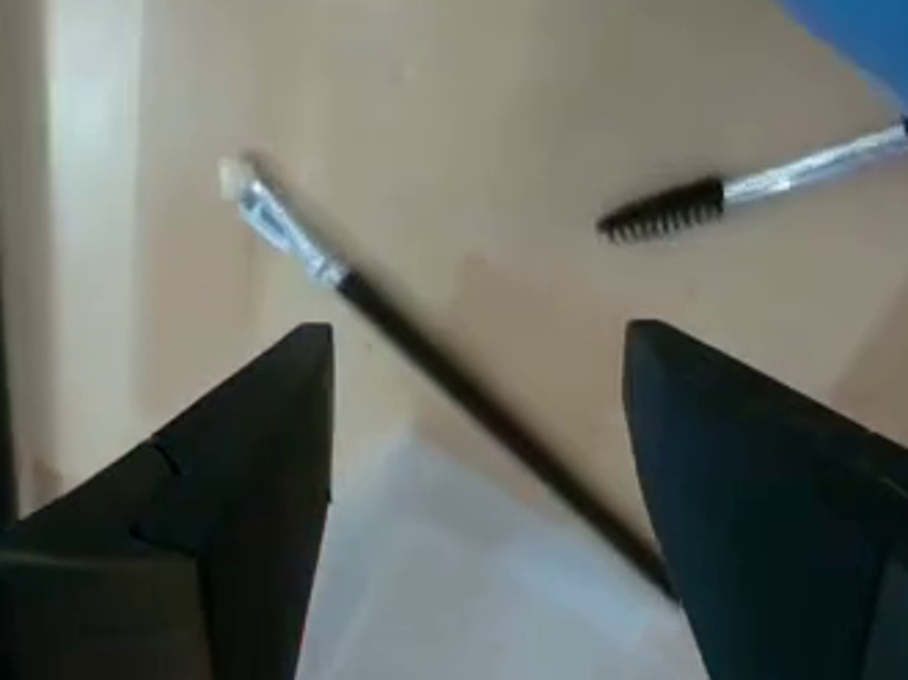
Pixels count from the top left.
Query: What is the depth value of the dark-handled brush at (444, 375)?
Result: 20.6 centimeters
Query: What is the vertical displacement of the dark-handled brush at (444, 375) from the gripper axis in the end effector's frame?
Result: down 5.1 centimeters
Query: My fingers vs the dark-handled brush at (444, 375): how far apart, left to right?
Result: left 0.3 centimeters
